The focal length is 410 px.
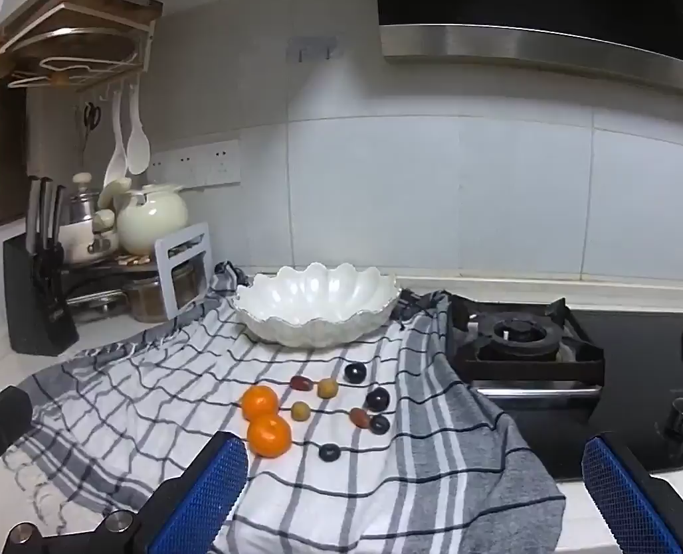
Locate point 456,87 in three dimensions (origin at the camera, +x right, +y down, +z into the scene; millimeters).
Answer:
(196, -352, 671)

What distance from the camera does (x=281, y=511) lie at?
0.315m

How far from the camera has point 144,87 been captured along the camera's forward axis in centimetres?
80.5

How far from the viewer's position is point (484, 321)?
55.6cm

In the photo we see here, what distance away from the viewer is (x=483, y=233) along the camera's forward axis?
74.2 centimetres

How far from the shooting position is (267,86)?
0.750 meters

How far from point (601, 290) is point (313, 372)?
58.1 cm

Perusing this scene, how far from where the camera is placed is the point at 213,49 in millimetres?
748

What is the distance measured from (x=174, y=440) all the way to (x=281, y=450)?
13.2 cm

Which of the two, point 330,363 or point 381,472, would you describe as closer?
point 381,472

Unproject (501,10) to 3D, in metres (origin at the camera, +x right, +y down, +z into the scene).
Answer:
(0.223, -0.420, 0.500)

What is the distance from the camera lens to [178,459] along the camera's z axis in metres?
0.382

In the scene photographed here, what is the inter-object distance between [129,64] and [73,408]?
0.645m

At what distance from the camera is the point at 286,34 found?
0.709 m

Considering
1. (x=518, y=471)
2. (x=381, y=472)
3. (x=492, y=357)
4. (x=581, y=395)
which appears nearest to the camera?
(x=518, y=471)

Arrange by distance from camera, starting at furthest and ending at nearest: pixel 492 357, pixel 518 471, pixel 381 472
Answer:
pixel 492 357
pixel 381 472
pixel 518 471

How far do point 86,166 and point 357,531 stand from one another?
36.67 inches

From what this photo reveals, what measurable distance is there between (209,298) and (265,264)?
14.3cm

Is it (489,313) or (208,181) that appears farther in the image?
(208,181)

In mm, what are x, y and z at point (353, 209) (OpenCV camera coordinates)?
(22, -130, 788)

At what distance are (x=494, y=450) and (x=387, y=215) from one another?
516 mm

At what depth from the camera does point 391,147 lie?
0.735m

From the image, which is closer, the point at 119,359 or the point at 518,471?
the point at 518,471
